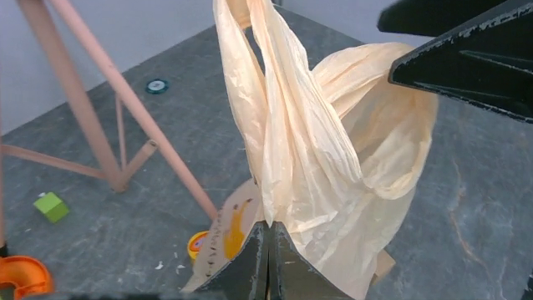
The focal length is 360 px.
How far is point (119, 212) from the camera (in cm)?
47.0
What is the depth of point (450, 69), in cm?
18.7
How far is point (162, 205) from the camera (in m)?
0.479
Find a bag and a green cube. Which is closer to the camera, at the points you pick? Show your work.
Bag: at (336, 126), depth ≈ 14.6 cm
Green cube: at (48, 205), depth ≈ 44.4 cm
Depths: 14.6 < 44.4
Closer: bag
